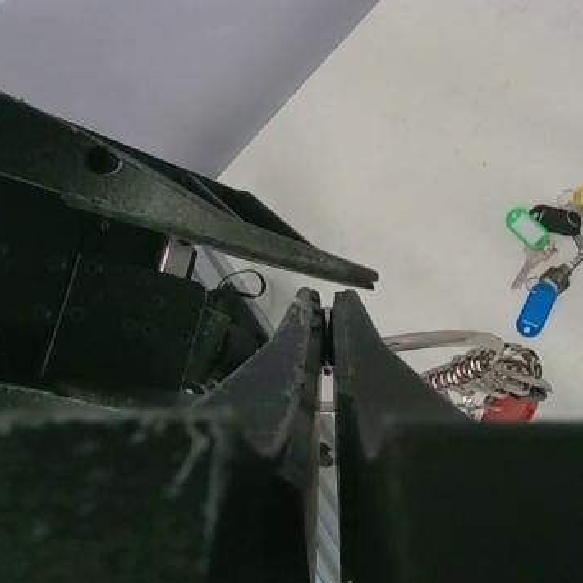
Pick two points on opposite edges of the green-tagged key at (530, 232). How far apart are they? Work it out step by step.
True size ≈ 4.6 cm
Endpoints: (509, 211), (544, 246)
Size in pixels = sqrt((544 - 509)^2 + (246 - 211)^2) = 49 px
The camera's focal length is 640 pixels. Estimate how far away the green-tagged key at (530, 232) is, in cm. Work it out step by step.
Distance = focal length * true size / size in pixels = 640 * 4.6 / 49 = 60.1 cm
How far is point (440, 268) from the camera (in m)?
0.602
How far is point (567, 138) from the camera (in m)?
0.586
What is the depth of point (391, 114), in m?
0.717
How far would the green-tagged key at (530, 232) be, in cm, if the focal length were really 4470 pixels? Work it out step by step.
Distance = focal length * true size / size in pixels = 4470 * 4.6 / 49 = 419.6 cm
